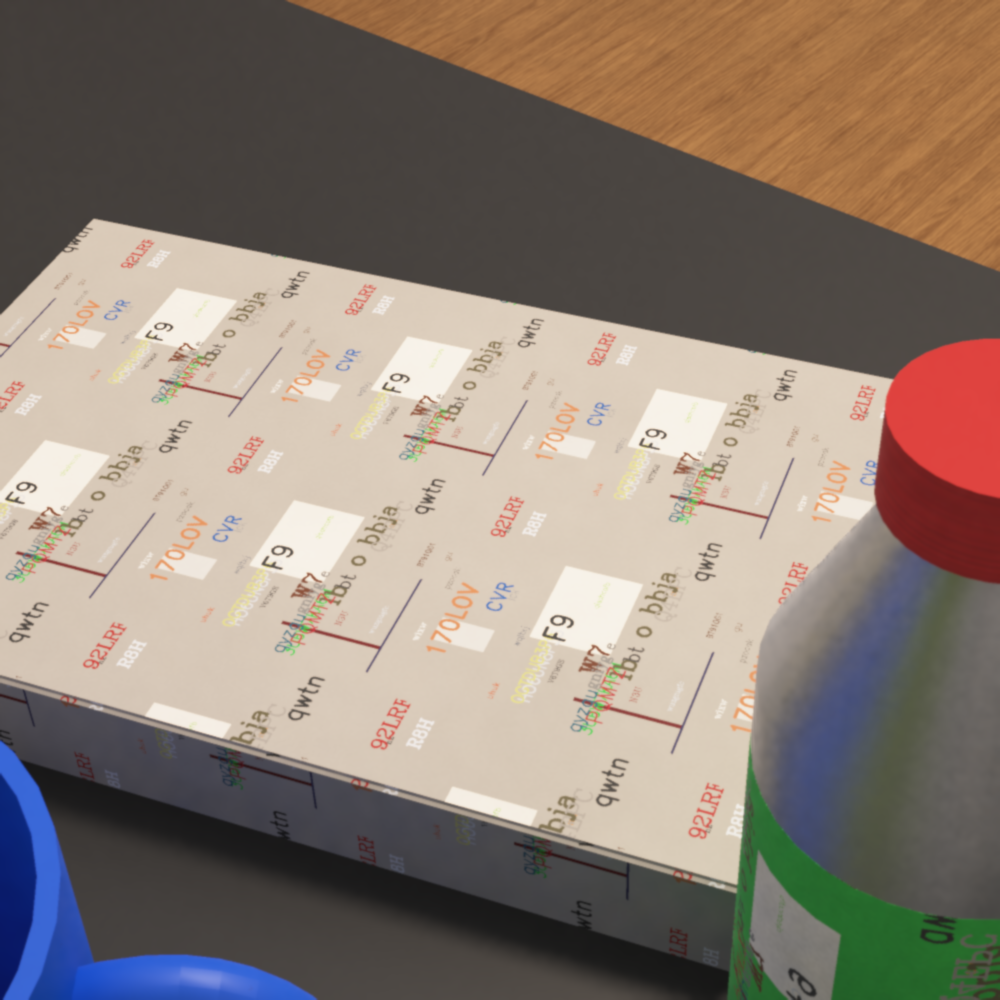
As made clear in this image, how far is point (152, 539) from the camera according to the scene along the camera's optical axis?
0.396 metres

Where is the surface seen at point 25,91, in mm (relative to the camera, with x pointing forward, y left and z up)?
(587, 147, 126)

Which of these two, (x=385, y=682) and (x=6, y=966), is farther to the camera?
(x=385, y=682)

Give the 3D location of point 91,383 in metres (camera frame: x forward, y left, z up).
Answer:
(0.436, 0.094, 0.027)

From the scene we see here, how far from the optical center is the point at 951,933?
0.243m

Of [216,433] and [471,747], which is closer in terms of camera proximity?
[471,747]

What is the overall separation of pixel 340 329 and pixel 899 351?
5.53 inches

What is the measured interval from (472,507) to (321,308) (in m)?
0.082

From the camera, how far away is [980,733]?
22.8cm

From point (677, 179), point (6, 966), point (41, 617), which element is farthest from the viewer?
point (677, 179)

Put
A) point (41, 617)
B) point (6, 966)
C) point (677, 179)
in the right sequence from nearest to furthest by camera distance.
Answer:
point (6, 966), point (41, 617), point (677, 179)

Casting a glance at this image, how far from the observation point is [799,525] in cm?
39.3

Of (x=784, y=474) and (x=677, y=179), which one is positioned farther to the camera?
(x=677, y=179)

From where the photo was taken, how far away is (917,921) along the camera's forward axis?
0.243 metres

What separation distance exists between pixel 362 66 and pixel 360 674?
28.4cm

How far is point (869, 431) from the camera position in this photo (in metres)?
0.415

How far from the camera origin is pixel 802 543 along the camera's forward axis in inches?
15.31

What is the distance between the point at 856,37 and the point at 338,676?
91.56 inches

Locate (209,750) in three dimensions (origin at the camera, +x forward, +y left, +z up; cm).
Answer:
(35.6, 5.5, -4.7)

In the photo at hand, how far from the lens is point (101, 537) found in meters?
0.397

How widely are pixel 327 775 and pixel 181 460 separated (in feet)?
0.318

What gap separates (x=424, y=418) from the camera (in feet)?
1.387

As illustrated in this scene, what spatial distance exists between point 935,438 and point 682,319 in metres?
0.272
